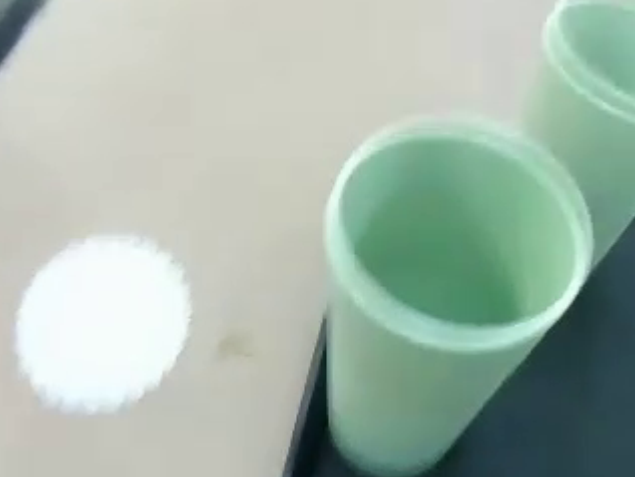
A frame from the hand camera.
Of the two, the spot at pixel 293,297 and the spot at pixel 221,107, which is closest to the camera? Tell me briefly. The spot at pixel 293,297 is nearer the lens.
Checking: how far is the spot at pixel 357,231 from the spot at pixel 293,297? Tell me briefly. ~13.8 cm
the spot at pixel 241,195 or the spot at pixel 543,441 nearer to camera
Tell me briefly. That's the spot at pixel 543,441.
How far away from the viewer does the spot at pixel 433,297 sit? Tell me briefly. 32.2 cm, roughly.
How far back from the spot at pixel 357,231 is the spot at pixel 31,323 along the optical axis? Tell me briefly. Looks like 11.1 cm.
